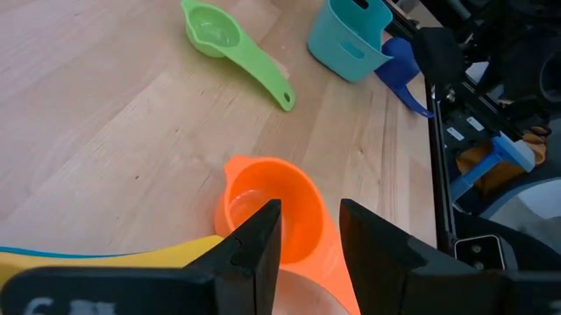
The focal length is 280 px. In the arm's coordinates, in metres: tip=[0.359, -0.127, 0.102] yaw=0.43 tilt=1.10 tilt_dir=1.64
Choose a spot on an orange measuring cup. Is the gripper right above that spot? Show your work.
Orange measuring cup: pixel (264, 178)
Spot straight below the gripper: (209, 271)
Error right in the image ≈ 0.020 m
Error up in the image ≈ 0.060 m
Image right, in the arm's axes = (cos(yaw), sin(yaw)) = (cos(0.43), sin(0.43)) = (0.909, 0.417)
Image up, in the arm's axes = (-sin(yaw), cos(yaw)) = (-0.417, 0.909)
Move = error right × image right + error up × image up = 0.020 × (0.909, 0.417) + 0.060 × (-0.417, 0.909) = (-0.007, 0.063) m
Goal = tip + move = (0.359, -0.127) + (-0.007, 0.063) = (0.352, -0.064) m
Distance to move = √((-0.007)² + 0.063²) = 0.063 m
Lined up (within 0.02 m)? 0.063 ≥ 0.02, so no
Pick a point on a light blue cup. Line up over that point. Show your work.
Light blue cup: pixel (347, 56)
Spot straight below the gripper: (209, 271)
Error right in the image ≈ 0.111 m
Error up in the image ≈ 0.253 m
Image right, in the arm's axes = (cos(yaw), sin(yaw)) = (cos(0.43), sin(0.43)) = (0.909, 0.417)
Image up, in the arm's axes = (-sin(yaw), cos(yaw)) = (-0.417, 0.909)
Move = error right × image right + error up × image up = 0.111 × (0.909, 0.417) + 0.253 × (-0.417, 0.909) = (-0.005, 0.276) m
Goal = tip + move = (0.359, -0.127) + (-0.005, 0.276) = (0.354, 0.149) m
Distance to move = √((-0.005)² + 0.276²) = 0.276 m
Already lined up (within 0.02 m)? 0.276 ≥ 0.02, so no
